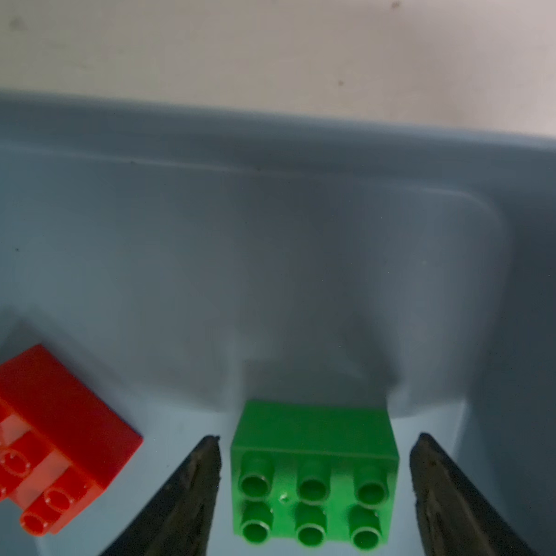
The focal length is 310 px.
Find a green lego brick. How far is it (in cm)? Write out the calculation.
Location: (315, 458)
Edge pixels: (231, 470), (396, 481)
Apparent size = √((396 - 231)² + (481 - 470)²) = 165 px
True size ≈ 4.7 cm
Depth = focal length · true size / apparent size = 310 · 4.7 / 165 = 8.8 cm
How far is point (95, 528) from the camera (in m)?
0.14
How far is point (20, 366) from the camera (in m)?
0.10
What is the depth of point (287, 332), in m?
0.10
